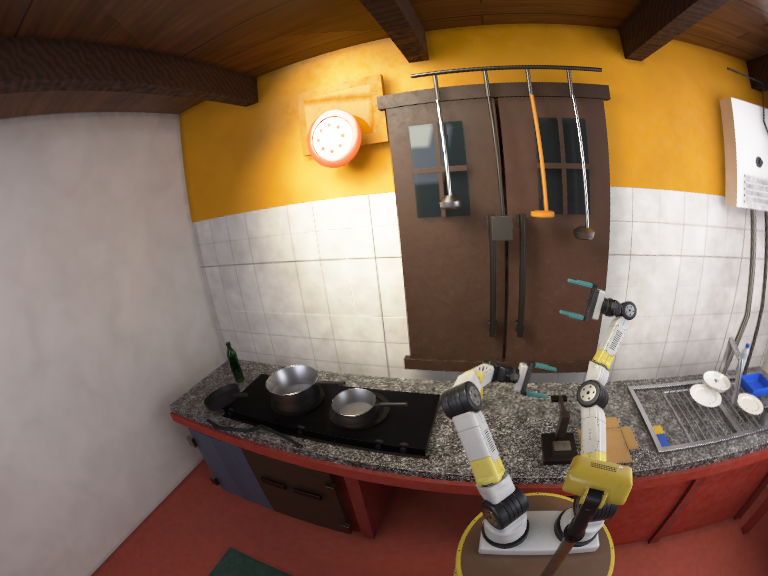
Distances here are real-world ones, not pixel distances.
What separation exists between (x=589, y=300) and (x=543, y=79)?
1.251m

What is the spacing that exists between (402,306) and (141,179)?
217.6 centimetres

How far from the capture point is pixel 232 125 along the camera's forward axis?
80.63 inches

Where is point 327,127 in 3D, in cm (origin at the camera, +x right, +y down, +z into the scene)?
(-31.5, -89.5, 166.2)

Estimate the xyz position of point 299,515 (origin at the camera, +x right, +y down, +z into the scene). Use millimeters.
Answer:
(-563, 1517, 1773)

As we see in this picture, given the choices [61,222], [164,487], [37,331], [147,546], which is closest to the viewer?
[37,331]

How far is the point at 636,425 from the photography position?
1195 mm

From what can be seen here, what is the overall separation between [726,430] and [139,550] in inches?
148.37

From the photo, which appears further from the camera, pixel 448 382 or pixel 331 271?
pixel 331 271

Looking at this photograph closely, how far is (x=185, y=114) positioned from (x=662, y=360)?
4.129m

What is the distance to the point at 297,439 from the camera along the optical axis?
1.512m

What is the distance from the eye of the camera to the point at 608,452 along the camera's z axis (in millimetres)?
1097

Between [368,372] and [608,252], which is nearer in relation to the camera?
[608,252]

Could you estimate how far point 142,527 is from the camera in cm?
156.8

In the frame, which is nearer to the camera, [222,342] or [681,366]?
[681,366]

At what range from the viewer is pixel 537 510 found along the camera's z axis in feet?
3.115

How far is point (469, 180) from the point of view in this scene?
5.346ft

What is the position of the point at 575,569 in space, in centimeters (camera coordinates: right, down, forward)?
(63.3, 93.0, 66.4)

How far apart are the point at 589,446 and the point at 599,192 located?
126.7cm

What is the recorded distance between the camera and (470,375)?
3.345 ft

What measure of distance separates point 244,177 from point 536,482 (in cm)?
255.0

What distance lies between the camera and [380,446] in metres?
1.386

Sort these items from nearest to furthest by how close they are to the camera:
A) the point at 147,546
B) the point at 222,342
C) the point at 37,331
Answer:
the point at 37,331
the point at 147,546
the point at 222,342
